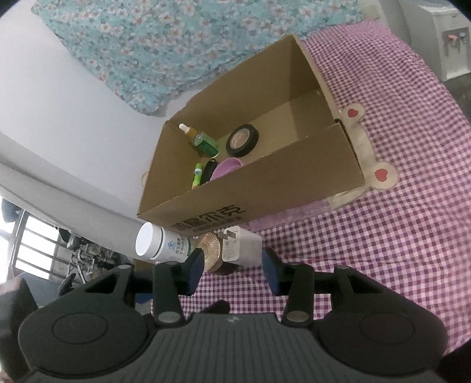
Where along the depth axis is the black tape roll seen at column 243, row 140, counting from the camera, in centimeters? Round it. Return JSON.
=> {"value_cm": 38}
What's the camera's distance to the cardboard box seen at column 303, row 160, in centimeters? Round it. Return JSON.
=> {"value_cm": 18}
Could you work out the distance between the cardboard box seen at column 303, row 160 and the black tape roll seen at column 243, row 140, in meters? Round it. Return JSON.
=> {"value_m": 0.22}
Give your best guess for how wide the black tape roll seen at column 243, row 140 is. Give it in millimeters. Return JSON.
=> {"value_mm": 64}
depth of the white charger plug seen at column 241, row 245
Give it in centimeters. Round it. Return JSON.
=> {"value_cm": 24}
